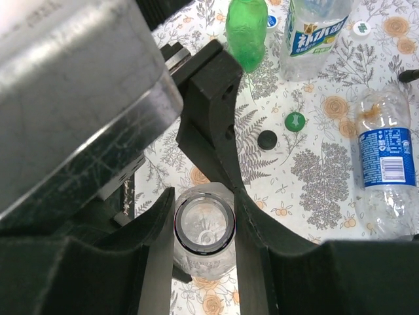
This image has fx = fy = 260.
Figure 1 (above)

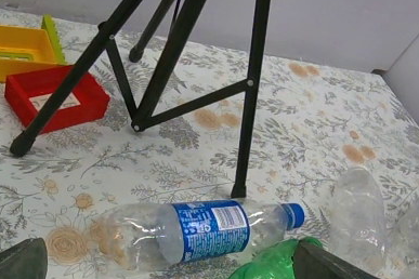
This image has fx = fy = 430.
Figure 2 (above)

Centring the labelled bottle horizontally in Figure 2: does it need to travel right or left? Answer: right
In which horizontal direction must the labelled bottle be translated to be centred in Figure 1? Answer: left
